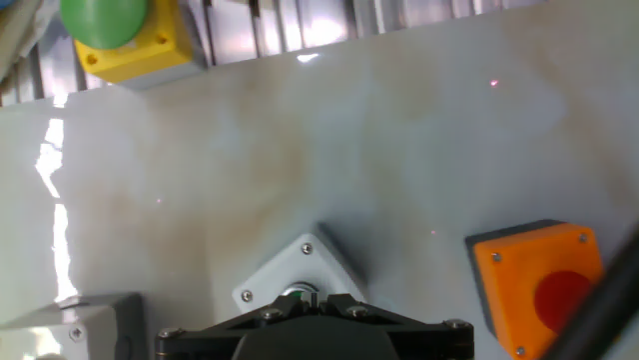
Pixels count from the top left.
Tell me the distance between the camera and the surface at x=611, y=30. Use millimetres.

361 millimetres.

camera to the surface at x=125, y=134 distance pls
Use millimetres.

386 millimetres.

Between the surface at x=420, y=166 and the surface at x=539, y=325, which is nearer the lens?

The surface at x=539, y=325.

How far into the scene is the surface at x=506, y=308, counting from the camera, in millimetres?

303 millimetres.

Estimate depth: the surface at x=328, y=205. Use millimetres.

373 millimetres.

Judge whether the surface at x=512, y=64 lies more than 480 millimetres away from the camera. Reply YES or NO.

NO.

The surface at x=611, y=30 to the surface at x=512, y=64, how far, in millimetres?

82 millimetres.

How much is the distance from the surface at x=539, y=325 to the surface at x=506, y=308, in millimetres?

22 millimetres.

